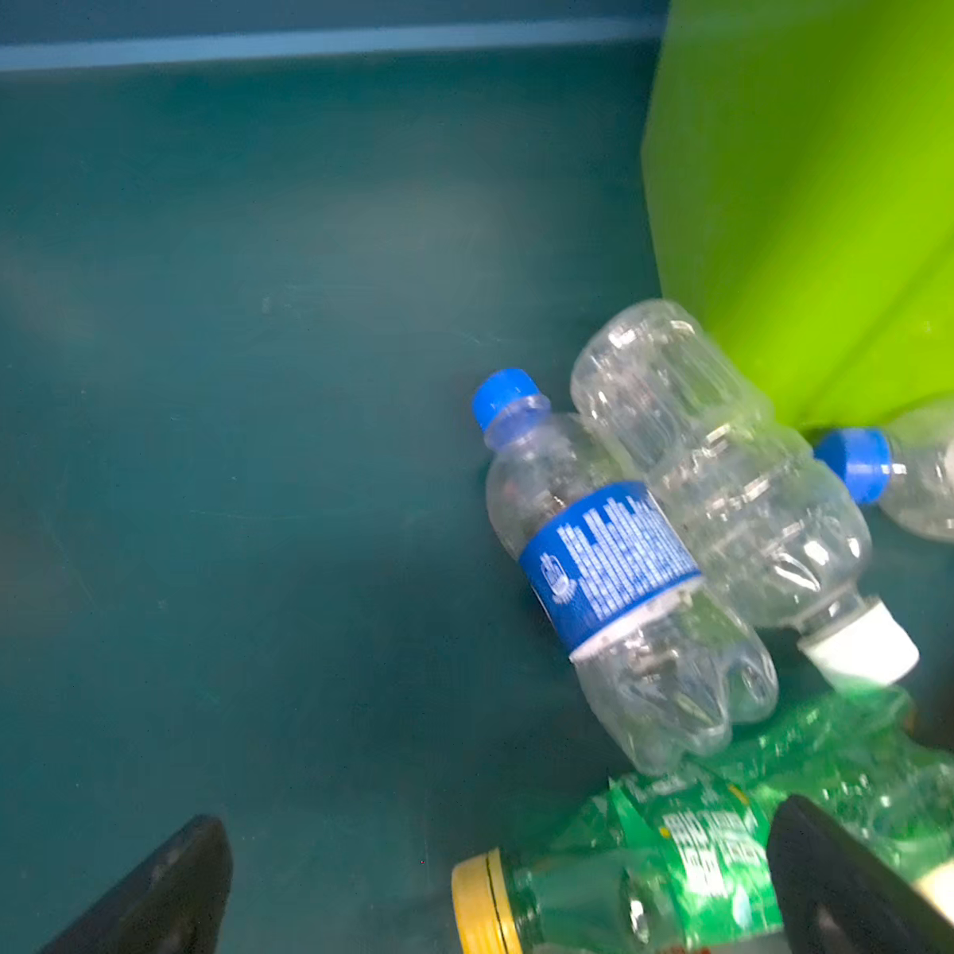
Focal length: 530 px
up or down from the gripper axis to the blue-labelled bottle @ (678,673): down
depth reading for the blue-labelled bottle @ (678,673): 17.2cm
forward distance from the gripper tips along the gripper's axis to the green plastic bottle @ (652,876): 2.7cm
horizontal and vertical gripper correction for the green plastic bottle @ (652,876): right: 4.5cm, then down: 5.9cm
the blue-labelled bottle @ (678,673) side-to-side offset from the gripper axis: right: 6.2cm
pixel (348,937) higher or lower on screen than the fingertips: lower
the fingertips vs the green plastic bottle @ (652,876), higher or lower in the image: higher
